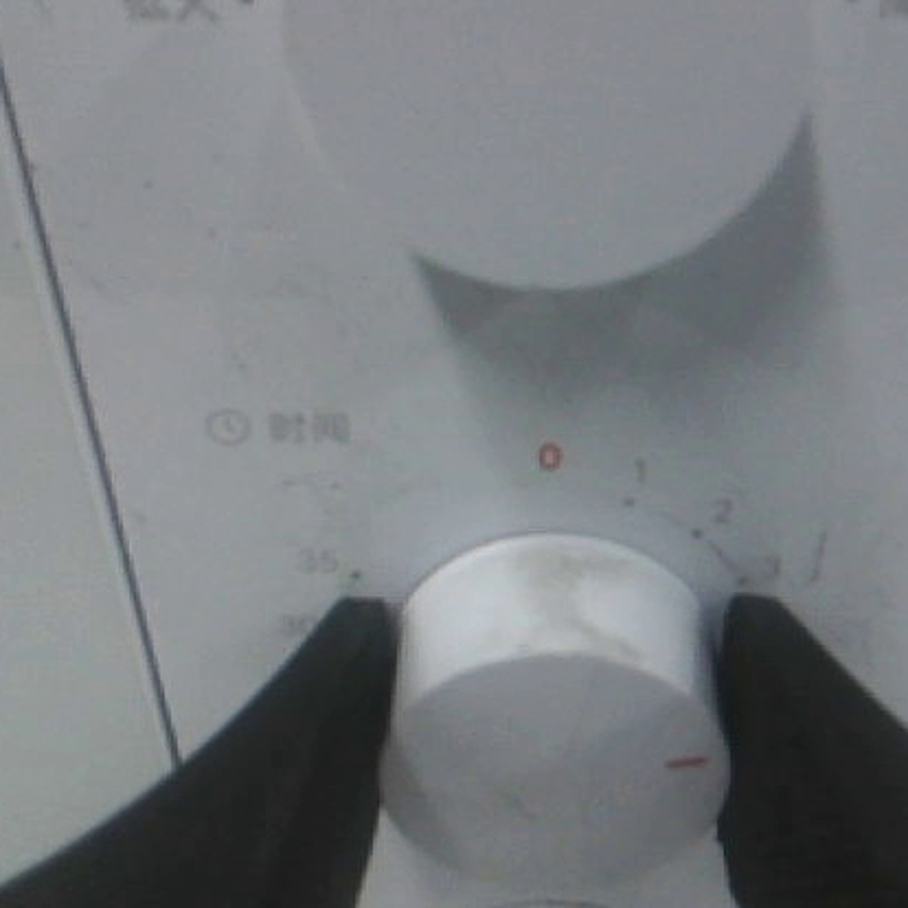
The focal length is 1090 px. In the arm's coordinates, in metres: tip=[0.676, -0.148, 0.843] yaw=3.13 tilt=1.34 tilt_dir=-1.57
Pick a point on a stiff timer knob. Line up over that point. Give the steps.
Stiff timer knob: pixel (540, 709)
Spot straight below the gripper: (547, 675)
Offset right in the picture ~ -0.001 m
Offset up in the picture ~ -0.012 m
Picture right, in the arm's axes = (cos(yaw), sin(yaw)) = (cos(3.13), sin(3.13)) = (-1.000, 0.012)
Picture up, in the arm's axes = (-sin(yaw), cos(yaw)) = (-0.012, -1.000)
Move = offset right * picture right + offset up * picture up = -0.001 * (-1.000, 0.012) + (-0.012) * (-0.012, -1.000) = (0.001, 0.012) m
New position = tip + move = (0.676, -0.148) + (0.001, 0.012) = (0.677, -0.136) m
Distance to move = sqrt(0.001**2 + 0.012**2) = 0.012 m
Already lined up (within 0.02 m)? 0.012 < 0.02, so yes
